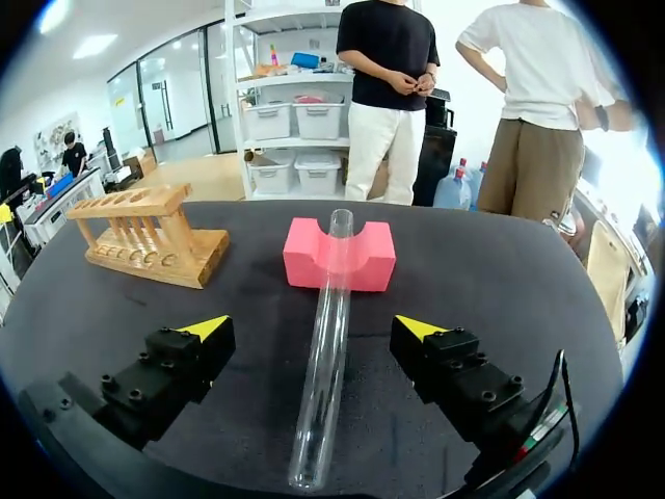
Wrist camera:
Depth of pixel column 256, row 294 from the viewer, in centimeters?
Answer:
16.9 cm
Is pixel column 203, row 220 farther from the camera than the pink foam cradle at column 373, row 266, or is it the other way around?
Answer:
pixel column 203, row 220
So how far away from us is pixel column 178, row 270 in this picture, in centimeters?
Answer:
16.6 cm
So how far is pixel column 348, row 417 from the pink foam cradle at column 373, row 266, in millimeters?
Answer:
103 mm
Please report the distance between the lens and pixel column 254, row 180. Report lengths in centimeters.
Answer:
152.5 cm
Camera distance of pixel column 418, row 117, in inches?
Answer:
32.7 in
